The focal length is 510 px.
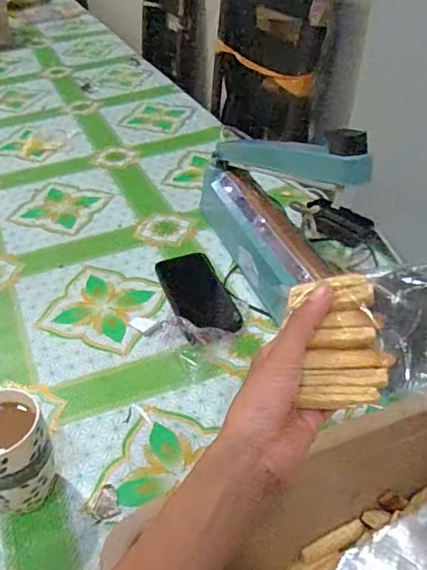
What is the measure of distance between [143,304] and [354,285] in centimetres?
42.0

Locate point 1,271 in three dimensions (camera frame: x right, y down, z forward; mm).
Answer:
(-334, -20, 782)

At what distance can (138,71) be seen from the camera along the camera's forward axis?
1482mm

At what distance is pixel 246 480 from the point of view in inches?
11.71

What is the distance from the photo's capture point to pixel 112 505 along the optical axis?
468 mm

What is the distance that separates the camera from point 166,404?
580 mm

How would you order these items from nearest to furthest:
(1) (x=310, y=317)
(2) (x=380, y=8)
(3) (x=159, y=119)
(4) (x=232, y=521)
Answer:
(4) (x=232, y=521), (1) (x=310, y=317), (2) (x=380, y=8), (3) (x=159, y=119)

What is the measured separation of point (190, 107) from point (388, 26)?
624mm

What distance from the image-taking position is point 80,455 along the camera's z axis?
20.40 inches

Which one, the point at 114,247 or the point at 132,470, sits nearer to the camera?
the point at 132,470

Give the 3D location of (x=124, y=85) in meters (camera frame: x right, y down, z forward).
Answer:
(-0.243, -0.526, 1.405)

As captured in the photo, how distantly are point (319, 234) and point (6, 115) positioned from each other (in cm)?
88.0

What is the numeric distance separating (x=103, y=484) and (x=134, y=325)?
0.24 meters

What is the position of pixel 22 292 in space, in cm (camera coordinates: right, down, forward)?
(-28.5, 1.2, 73.9)

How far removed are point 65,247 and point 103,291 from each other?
0.467 feet

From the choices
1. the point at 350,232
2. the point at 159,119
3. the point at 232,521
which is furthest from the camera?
the point at 159,119

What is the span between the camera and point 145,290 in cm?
74.0

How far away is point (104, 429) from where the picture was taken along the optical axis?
54.9 centimetres

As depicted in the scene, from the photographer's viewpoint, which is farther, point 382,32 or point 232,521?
point 382,32

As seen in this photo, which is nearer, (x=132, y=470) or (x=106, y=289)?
(x=132, y=470)

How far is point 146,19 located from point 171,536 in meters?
1.62

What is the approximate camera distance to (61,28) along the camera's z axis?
6.092ft

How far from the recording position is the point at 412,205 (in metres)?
0.75
